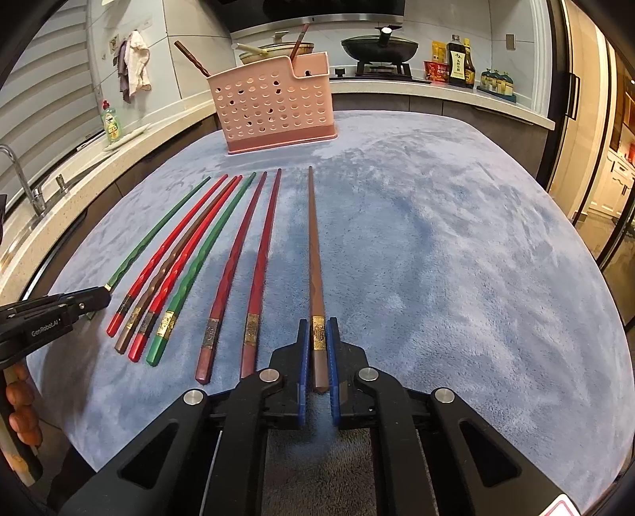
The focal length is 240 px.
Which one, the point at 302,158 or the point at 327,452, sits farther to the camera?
the point at 302,158

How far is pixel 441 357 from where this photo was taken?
0.107m

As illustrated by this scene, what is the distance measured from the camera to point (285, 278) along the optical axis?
0.159 metres

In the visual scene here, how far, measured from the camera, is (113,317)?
152mm

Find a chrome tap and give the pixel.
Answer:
(24, 179)

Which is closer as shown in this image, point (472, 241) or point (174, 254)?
point (472, 241)

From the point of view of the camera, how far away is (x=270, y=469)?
0.081 metres

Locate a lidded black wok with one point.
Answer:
(379, 46)

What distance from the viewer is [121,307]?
0.154 meters

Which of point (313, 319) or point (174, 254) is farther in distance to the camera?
point (174, 254)

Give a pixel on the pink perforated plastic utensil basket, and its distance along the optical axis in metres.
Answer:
(274,107), 0.307 metres

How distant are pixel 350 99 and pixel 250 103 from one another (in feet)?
1.685

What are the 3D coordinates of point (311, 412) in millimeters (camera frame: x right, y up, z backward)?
(-3, -67, -99)

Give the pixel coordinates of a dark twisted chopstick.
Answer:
(193, 60)

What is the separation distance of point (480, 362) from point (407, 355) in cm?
4.1

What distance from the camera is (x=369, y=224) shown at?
186 millimetres

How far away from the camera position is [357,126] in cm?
38.6

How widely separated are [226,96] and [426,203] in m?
0.328

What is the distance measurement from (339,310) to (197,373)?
88mm

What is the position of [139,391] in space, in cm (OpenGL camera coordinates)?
(-11.2, -7.8, -10.8)

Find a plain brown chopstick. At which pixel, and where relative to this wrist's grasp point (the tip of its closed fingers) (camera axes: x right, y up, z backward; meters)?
(314, 254), offset (-0.005, 0.045, -0.039)

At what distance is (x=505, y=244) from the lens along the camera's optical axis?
0.152 m
